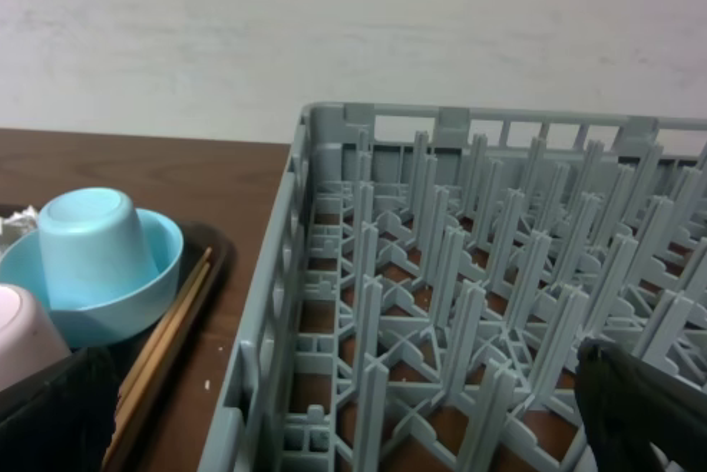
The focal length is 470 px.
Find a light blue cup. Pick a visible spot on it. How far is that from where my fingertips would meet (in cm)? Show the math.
Where the fingertips would meet: at (334, 384), depth ≈ 9.5 cm
Light blue cup: at (99, 266), depth ≈ 28.1 cm
Forward = object depth - fingertip depth = 28.1 - 9.5 = 18.6 cm
Right of the fingertips ≈ -14.3 cm
Down from the fingertips ≈ -0.3 cm
Straight-line distance = √(forward² + right² + down²) = √(18.6² + (-14.3)² + (-0.3)²) = 23.5 cm
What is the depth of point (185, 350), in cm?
30.7
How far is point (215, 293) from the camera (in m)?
0.35
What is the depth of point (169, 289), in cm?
31.3
